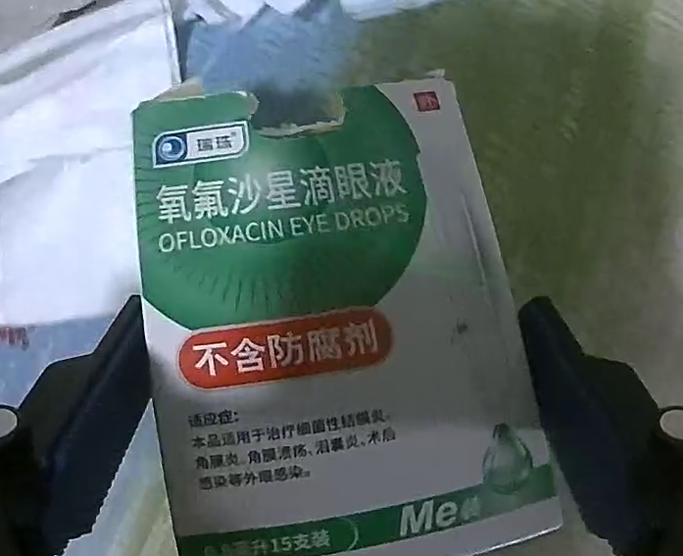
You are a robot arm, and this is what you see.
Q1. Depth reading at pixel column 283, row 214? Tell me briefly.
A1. About 111 mm from the camera.

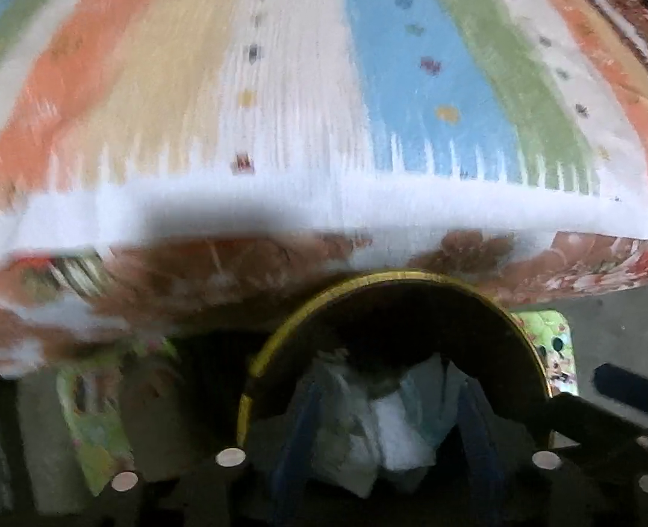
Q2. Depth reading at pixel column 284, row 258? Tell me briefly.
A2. About 243 mm from the camera.

